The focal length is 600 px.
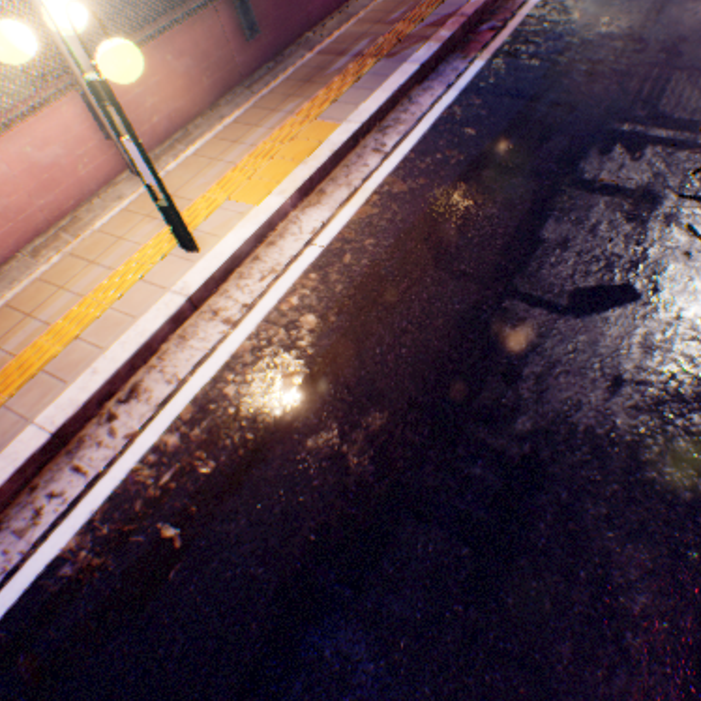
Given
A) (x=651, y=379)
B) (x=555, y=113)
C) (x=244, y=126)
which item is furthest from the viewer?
(x=244, y=126)

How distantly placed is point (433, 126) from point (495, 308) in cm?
283

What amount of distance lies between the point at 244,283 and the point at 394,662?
3230mm

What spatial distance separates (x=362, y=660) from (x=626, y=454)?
187cm

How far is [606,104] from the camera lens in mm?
5871

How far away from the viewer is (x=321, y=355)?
4.68m

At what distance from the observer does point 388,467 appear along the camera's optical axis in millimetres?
3956

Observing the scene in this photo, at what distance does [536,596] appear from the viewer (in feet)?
10.7

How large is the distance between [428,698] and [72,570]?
90.7 inches

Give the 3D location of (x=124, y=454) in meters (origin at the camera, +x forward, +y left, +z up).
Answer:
(4.56, 1.55, -0.69)

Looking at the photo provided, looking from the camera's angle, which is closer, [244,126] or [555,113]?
[555,113]

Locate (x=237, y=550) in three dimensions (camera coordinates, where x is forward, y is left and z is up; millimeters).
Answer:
(3894, 647, -1158)

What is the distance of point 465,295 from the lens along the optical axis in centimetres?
469

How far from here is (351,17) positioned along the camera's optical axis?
8256 mm

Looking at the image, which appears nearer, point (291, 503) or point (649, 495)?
point (649, 495)

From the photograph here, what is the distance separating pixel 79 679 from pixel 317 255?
10.9 ft

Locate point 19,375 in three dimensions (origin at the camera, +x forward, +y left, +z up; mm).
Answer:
(5007, 2507, -146)

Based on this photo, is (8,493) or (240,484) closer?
(240,484)

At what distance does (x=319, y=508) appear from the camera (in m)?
3.91

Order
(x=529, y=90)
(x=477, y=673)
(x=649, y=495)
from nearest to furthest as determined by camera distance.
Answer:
(x=477, y=673)
(x=649, y=495)
(x=529, y=90)

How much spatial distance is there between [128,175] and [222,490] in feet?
13.2

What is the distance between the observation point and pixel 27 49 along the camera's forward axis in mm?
4068

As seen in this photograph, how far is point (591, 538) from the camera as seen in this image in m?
3.37
